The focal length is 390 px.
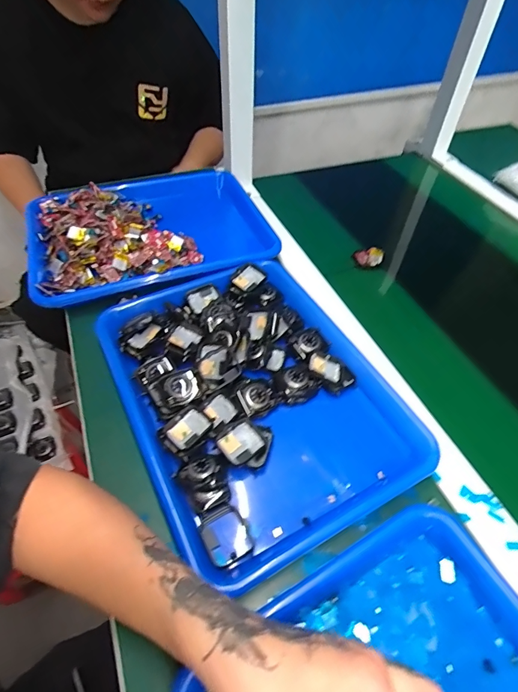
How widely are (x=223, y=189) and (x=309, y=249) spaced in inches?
11.55

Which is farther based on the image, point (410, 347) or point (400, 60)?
point (400, 60)

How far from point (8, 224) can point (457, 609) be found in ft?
4.408

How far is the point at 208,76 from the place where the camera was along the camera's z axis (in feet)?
2.999

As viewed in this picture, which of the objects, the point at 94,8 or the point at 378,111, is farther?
the point at 378,111

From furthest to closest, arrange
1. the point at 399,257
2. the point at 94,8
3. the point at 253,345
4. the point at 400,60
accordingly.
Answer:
the point at 400,60 > the point at 399,257 > the point at 94,8 > the point at 253,345

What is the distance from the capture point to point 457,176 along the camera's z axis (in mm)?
775

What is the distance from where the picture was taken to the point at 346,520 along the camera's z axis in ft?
1.049

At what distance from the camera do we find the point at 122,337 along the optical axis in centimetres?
44.4

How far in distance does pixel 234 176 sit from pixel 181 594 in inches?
24.03

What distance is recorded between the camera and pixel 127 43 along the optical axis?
841 mm

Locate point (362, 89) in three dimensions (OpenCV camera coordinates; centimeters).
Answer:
(31.7, -78.7, 119.6)

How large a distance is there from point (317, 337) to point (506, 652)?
12.10 inches

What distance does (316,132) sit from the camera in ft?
4.362

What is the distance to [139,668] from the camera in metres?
0.271

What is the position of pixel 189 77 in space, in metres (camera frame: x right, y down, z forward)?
(-0.156, -0.601, 0.872)

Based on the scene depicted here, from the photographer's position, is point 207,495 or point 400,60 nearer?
point 207,495

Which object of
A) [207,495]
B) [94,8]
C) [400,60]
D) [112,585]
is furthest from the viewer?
[400,60]

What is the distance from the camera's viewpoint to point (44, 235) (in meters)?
0.541

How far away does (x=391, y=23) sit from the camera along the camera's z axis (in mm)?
1022

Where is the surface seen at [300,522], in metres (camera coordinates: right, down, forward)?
(0.036, 0.154, 0.340)

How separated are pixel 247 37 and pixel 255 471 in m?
0.558

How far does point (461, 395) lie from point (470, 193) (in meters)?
0.481
